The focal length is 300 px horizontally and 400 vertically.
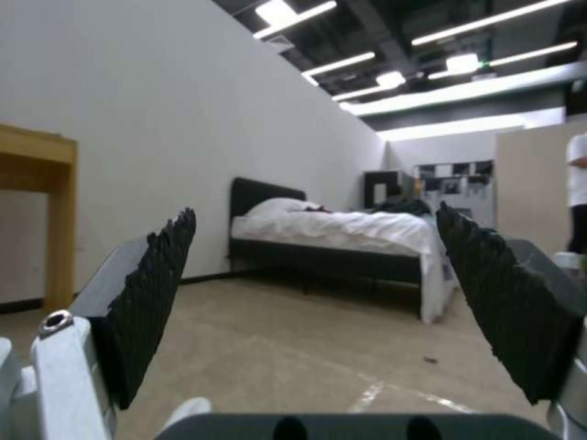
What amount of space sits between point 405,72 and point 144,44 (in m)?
6.81

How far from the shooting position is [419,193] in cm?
539.0

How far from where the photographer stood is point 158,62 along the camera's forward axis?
248.3 cm

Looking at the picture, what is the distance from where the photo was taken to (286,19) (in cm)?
594.4

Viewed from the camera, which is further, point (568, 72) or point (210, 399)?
point (568, 72)

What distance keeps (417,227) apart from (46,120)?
2524mm

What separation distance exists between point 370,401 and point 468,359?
70.0 centimetres

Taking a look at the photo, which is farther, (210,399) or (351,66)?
(351,66)

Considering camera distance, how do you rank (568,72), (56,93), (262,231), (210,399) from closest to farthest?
(210,399) → (56,93) → (262,231) → (568,72)

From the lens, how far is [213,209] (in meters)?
2.97

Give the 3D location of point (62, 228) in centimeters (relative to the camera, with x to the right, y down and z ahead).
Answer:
(-130.4, 4.1, 164.3)

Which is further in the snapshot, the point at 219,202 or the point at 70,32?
the point at 219,202

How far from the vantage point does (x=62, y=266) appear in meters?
1.62

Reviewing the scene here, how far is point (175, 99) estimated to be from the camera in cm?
262.1

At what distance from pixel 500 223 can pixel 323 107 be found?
3229 millimetres

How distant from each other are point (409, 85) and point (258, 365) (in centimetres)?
821.5

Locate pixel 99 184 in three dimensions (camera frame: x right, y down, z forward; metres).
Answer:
(-1.413, -0.182, 2.124)

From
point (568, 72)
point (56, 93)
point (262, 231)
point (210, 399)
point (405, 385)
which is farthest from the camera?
point (568, 72)

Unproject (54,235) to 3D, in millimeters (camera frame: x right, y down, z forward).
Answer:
(-1415, 76, 1722)

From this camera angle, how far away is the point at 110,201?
2.19 metres

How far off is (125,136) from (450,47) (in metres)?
7.05

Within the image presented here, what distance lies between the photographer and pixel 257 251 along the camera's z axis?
9.623ft

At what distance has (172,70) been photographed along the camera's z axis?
2585mm
